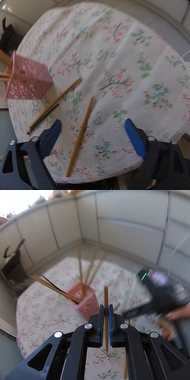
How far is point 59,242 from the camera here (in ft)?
3.838

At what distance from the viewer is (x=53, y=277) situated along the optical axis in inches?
19.70

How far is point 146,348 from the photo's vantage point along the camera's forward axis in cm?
5.9

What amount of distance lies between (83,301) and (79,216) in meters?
1.314

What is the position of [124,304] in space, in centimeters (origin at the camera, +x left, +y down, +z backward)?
(-10.8, 7.3, -33.8)

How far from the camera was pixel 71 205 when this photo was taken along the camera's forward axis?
0.930 meters

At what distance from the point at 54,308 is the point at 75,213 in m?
1.275

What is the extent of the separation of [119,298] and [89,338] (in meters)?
0.307

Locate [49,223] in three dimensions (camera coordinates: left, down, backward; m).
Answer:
(0.589, -0.736, -0.904)

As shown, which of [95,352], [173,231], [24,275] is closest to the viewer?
[95,352]

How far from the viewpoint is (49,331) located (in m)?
0.306

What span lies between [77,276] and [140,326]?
0.354 metres

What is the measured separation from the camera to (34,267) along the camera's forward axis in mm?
1092

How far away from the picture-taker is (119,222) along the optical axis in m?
0.749

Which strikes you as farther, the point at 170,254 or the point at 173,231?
the point at 170,254

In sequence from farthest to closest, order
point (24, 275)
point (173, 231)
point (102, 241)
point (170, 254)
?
point (102, 241) → point (24, 275) → point (170, 254) → point (173, 231)

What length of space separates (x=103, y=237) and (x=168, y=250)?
2.439 feet

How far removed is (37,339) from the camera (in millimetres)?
284

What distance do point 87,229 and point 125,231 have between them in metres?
0.612

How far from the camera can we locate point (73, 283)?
0.443m

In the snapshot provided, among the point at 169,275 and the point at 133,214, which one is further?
the point at 169,275

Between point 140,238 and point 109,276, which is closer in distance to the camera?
point 109,276

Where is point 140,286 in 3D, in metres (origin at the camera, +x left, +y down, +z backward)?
(-0.192, 0.008, -0.379)
